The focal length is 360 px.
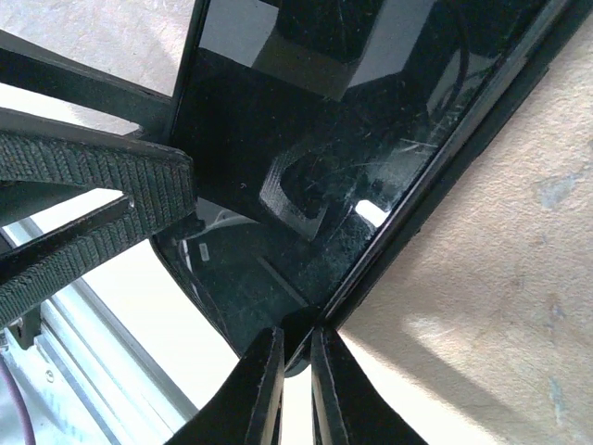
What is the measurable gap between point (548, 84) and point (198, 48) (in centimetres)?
8.3

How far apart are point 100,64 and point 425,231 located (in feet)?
0.455

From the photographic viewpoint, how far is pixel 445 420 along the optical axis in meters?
0.092

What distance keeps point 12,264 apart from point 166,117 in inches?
2.31

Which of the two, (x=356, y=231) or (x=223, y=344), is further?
(x=223, y=344)

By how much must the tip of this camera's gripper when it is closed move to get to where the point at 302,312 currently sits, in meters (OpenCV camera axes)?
(0.001, -0.008, 0.004)

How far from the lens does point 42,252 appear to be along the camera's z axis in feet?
0.261

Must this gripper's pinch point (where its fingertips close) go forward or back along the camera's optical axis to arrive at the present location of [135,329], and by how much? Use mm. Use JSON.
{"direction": "forward", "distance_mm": 82}

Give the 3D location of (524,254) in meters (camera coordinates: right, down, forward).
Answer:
(0.046, 0.007, 0.073)

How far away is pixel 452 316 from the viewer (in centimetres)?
8.5

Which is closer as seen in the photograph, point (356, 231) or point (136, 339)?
point (356, 231)

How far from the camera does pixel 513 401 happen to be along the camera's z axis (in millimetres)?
81

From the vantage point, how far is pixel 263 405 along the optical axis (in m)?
0.064

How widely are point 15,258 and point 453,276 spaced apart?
9.9 centimetres

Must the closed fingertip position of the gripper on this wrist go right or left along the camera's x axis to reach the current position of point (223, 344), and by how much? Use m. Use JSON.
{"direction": "left", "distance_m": 0.029}

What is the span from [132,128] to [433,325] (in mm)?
125

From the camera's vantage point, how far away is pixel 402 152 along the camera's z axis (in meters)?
0.077

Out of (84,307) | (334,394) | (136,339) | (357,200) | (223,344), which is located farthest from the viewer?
(84,307)

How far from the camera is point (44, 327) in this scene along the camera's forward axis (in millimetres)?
260

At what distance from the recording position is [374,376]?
0.102 meters

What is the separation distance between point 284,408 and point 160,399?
8.5cm

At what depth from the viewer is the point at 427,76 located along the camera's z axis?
71mm

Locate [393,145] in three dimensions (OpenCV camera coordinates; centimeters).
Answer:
(2.1, -1.6, 7.7)

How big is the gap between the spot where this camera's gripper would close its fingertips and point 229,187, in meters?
0.048

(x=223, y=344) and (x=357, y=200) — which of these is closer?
(x=357, y=200)

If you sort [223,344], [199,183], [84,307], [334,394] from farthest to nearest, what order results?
1. [84,307]
2. [223,344]
3. [199,183]
4. [334,394]

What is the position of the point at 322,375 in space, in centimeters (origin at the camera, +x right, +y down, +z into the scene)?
(0.5, 3.1, 7.3)
